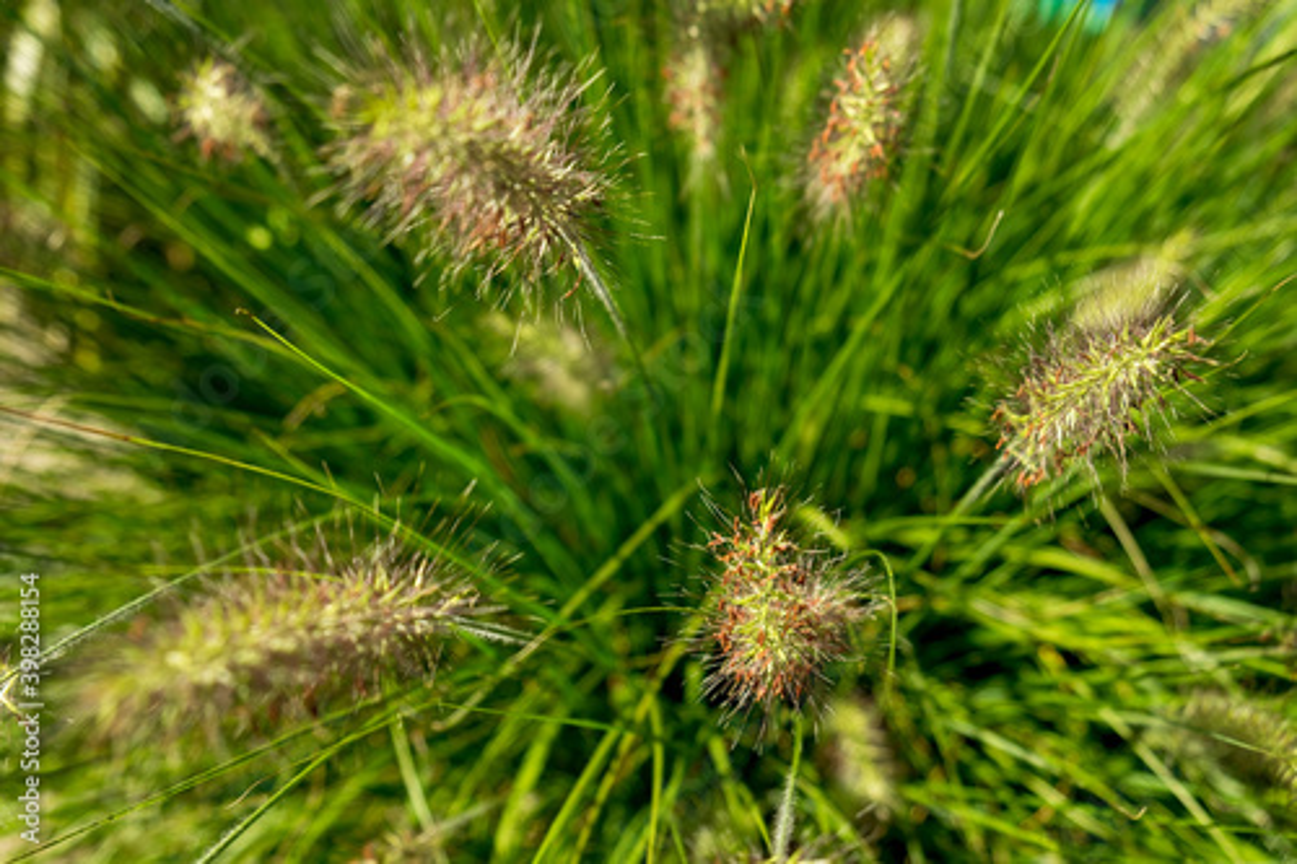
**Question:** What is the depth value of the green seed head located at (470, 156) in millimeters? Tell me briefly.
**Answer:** Roughly 200 mm.

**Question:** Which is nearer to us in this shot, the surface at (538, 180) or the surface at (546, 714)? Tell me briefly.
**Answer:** the surface at (538, 180)

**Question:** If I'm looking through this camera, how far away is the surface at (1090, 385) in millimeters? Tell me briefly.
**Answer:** 200 mm.

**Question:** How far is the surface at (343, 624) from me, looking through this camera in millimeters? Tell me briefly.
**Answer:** Estimated at 212 mm.

